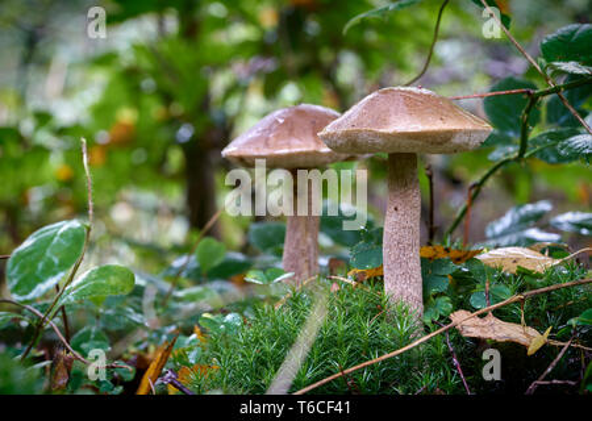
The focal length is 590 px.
The physical length of the mushroom stem near (403, 233) comes to roughly 9.1 cm.
Edge to edge, the mushroom near (403, 145) spans 8.5 cm.
The mushroom stem near (403, 233) measures 2.0 cm across.
